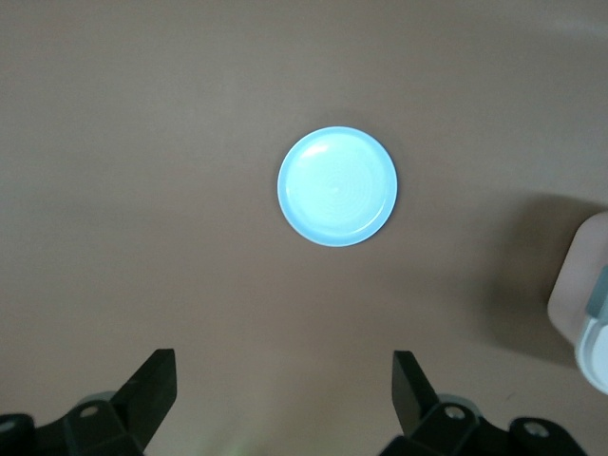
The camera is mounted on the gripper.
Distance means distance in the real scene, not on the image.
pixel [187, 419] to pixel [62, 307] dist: 32.5 cm.
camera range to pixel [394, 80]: 55.1 cm.
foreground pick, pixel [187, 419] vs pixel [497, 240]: Pixel [497, 240].
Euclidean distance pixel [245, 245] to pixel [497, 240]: 40.5 cm.
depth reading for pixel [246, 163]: 60.6 cm.
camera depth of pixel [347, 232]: 59.3 cm.
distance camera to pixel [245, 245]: 63.0 cm.
